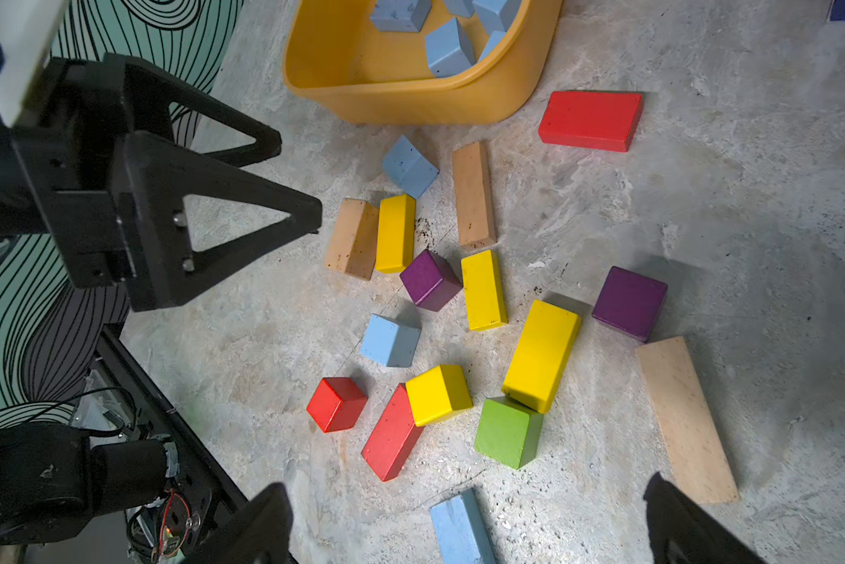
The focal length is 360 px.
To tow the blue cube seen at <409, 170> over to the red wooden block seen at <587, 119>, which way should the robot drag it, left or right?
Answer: right
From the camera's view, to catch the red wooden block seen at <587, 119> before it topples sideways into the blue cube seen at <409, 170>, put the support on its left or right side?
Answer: left
